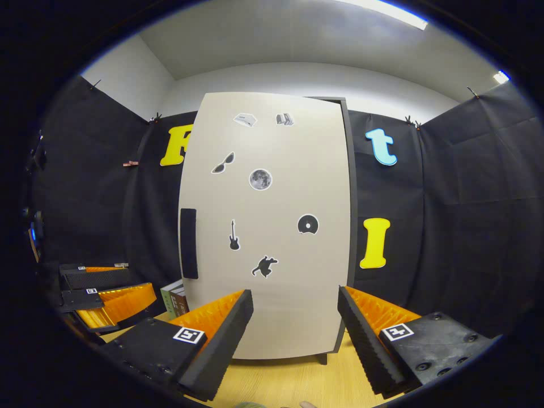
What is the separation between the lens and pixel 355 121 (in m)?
0.955

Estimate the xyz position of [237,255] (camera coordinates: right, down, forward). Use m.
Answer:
(-0.078, 0.126, 0.377)

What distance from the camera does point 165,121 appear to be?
1.060m

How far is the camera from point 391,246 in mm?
834

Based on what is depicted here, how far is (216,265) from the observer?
37.1 cm

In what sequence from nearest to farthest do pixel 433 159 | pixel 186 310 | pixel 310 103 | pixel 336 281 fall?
pixel 336 281 → pixel 310 103 → pixel 186 310 → pixel 433 159

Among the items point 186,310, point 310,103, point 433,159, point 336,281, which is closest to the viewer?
point 336,281

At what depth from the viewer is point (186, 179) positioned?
15.04 inches

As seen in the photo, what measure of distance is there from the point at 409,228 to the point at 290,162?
90.9 centimetres

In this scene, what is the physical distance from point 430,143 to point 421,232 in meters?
0.666

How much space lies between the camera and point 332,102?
424mm

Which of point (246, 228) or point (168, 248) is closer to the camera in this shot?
point (246, 228)

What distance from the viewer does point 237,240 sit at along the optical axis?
38.0 centimetres

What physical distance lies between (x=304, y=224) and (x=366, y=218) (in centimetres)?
64.9

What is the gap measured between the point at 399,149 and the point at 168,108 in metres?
1.844

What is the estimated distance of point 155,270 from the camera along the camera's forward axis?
930 mm

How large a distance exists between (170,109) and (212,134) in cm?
132.1

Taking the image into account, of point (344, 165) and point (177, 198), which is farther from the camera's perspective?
point (177, 198)

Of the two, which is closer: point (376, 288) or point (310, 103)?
point (310, 103)

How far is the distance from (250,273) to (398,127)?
1.298m

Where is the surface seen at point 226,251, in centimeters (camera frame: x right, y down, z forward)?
(-10.1, 11.7, 37.6)

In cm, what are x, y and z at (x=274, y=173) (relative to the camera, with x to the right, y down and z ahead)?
(0.5, -7.6, 39.7)

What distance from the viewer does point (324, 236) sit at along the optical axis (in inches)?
14.91
